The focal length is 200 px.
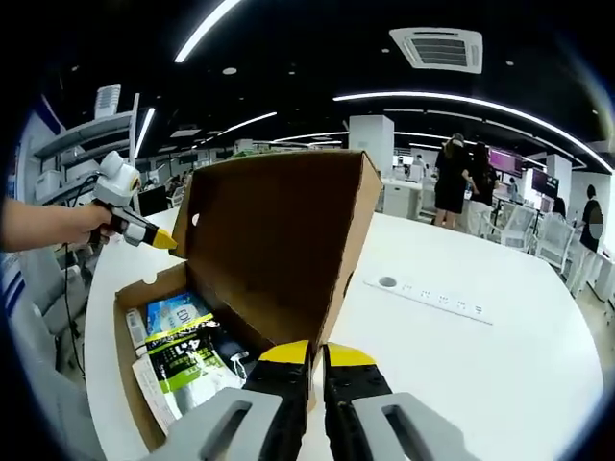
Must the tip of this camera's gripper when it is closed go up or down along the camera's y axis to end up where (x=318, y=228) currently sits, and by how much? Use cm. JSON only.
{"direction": "up", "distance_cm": 7.0}

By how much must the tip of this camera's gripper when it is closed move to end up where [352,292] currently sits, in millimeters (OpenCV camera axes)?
(59, 33, 259)

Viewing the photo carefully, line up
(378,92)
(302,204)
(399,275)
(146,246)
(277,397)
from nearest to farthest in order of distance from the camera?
(277,397) < (302,204) < (399,275) < (146,246) < (378,92)

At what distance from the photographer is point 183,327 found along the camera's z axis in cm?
20.7

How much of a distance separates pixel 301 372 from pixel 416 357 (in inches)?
9.38

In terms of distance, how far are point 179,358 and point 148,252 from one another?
61.2 centimetres

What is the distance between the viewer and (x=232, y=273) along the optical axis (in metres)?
0.217

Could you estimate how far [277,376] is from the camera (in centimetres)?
7.0

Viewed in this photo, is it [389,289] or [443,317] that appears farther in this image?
[389,289]

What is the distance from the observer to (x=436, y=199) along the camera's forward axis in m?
2.286

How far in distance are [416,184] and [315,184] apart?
10.741ft

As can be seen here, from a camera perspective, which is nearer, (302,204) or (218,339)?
(302,204)

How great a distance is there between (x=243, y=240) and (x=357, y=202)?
5.76 inches

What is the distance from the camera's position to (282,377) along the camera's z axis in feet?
0.227

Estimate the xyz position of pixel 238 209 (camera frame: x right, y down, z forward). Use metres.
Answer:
(-0.087, -0.042, 0.214)

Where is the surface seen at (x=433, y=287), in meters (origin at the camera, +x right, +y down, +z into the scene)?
(0.258, 0.089, 0.388)

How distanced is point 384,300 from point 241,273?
0.269 m

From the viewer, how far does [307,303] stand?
0.155m

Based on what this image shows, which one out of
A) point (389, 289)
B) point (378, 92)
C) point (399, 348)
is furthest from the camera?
point (378, 92)

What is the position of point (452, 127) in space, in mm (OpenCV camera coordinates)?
(3884, -3440, 4087)

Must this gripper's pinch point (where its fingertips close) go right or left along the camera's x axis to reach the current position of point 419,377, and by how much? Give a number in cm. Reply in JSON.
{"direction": "right", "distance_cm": 12.2}

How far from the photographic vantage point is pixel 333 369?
0.078 m

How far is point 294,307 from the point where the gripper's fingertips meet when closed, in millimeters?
45

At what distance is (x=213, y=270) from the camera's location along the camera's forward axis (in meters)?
0.242

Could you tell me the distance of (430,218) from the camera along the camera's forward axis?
265.9 cm

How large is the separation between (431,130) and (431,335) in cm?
651.2

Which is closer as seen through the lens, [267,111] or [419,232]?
[419,232]
